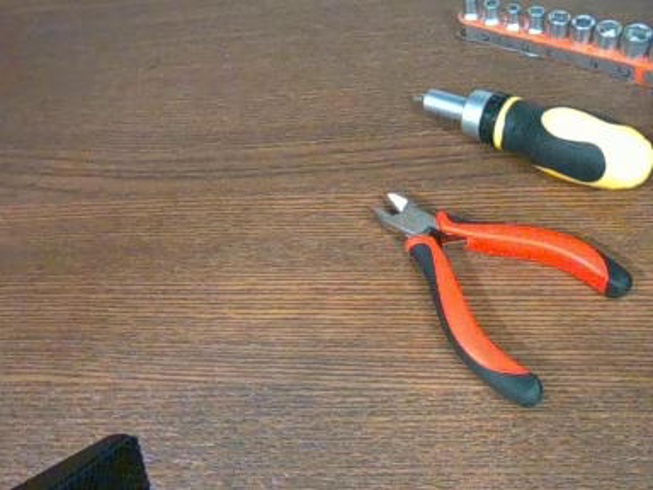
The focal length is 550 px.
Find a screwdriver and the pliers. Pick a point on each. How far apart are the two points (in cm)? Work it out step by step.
Screwdriver: pixel (580, 147), depth ≈ 22.6 cm
Pliers: pixel (541, 245), depth ≈ 22.1 cm
Offset in the image plane ≈ 4.4 cm
Depth offset = 22.6 − 22.1 = 0.5 cm
Distance = √(offset in the image plane² + depth offset²) = √(4.4² + 0.5²) = 4.4 cm
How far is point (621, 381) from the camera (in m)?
0.200
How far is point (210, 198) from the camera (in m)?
0.271
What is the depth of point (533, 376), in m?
0.193
